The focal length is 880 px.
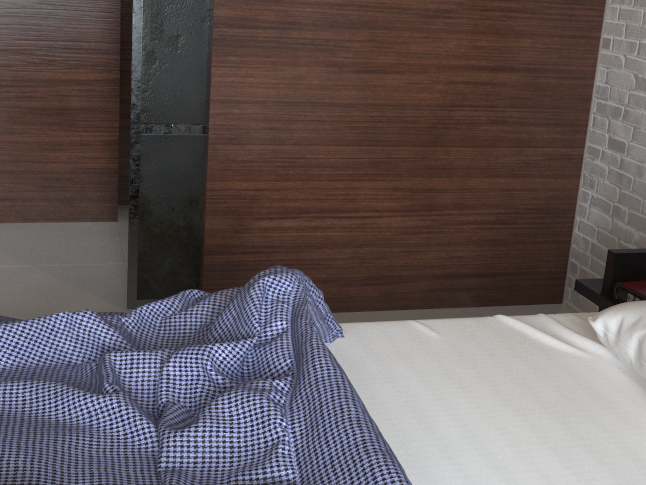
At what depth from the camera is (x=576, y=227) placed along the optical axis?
3625 millimetres

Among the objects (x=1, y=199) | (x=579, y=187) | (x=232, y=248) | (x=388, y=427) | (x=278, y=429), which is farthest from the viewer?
(x=1, y=199)

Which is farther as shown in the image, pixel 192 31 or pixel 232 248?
pixel 232 248

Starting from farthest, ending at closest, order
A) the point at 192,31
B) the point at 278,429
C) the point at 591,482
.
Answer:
the point at 192,31 → the point at 591,482 → the point at 278,429

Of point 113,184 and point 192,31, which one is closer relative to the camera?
point 192,31

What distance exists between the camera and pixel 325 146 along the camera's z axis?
10.6ft

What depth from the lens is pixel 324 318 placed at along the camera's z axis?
2133 mm

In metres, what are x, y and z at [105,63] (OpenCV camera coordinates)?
(-1.03, -0.85, 4.10)

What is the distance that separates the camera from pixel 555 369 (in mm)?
2100

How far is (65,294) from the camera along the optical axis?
343 centimetres

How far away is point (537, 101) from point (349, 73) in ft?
2.55

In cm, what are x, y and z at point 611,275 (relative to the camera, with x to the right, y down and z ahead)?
(95, 11, 298)

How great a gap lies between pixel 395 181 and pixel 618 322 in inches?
54.0

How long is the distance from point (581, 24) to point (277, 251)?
1449mm

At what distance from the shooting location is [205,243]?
323 centimetres

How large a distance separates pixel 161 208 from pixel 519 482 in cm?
194

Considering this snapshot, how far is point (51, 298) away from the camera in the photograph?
339cm

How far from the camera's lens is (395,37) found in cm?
317

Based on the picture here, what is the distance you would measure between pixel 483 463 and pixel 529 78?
2.04 meters

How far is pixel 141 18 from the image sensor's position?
9.83 ft

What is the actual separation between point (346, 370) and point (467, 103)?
1.63m

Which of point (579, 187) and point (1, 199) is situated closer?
point (579, 187)

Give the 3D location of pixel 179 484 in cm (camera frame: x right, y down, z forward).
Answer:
(-22, 37, 139)
